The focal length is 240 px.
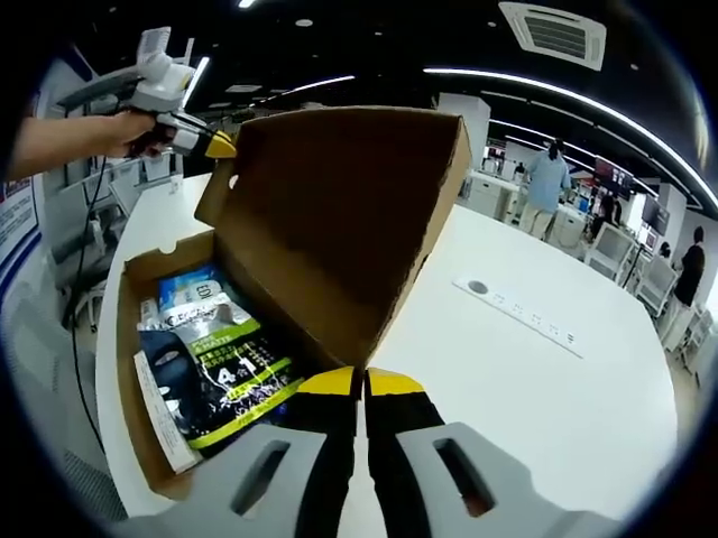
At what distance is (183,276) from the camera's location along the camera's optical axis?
0.889ft

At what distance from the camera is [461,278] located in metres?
0.418

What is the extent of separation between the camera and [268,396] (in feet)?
0.460

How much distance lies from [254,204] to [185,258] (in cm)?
14.4

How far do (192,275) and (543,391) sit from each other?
50.3cm

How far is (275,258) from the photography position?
0.208m

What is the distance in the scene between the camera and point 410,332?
0.293 meters

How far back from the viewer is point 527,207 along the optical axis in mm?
2039

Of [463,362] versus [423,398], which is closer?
[423,398]

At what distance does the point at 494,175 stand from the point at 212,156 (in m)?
5.125

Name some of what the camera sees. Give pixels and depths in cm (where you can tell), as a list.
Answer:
- white table (539, 370): 23.0 cm
- shoe box (337, 234)

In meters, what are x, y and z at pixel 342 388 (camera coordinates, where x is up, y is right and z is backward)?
(-0.050, -0.007, -0.086)

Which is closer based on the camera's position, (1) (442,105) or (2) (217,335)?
(2) (217,335)

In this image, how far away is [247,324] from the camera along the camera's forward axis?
20.5 centimetres

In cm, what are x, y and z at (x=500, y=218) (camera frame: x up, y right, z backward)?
(63.8, 190.6, -275.9)

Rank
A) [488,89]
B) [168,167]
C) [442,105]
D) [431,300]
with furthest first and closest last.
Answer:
[442,105]
[488,89]
[168,167]
[431,300]

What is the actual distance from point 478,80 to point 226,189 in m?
5.130

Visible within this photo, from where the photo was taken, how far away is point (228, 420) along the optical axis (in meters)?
0.110
